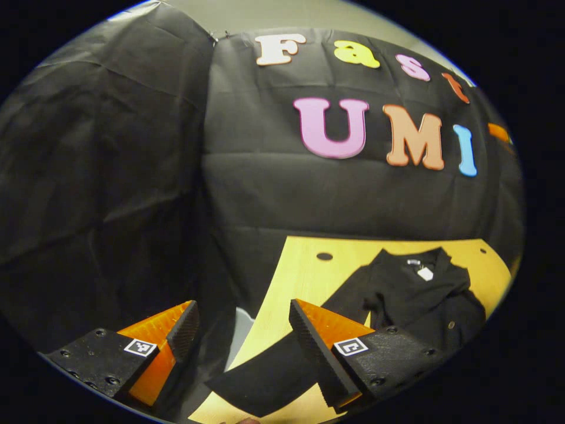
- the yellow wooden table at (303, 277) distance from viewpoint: 44.3 cm
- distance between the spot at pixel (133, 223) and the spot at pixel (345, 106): 87.2 cm
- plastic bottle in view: false
